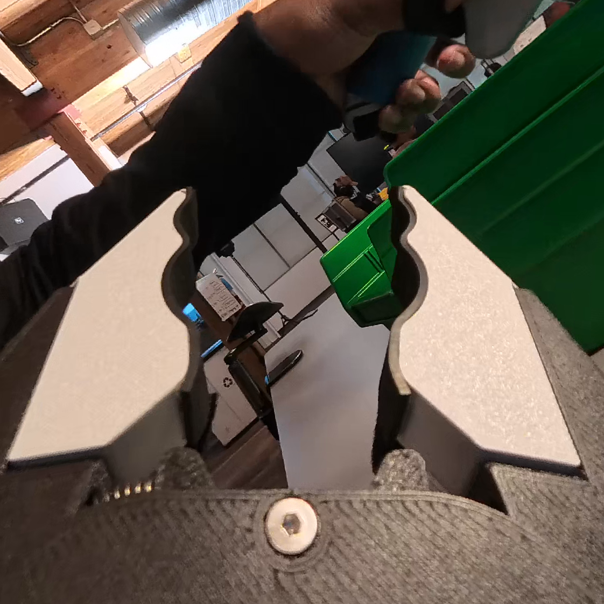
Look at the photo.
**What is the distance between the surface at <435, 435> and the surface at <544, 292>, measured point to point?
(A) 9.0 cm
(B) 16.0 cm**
B

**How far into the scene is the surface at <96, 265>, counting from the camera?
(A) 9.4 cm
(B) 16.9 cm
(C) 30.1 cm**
A

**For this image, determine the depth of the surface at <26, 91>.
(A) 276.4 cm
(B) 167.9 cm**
A

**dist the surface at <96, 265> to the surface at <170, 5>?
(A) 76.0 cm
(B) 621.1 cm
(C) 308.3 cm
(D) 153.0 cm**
C

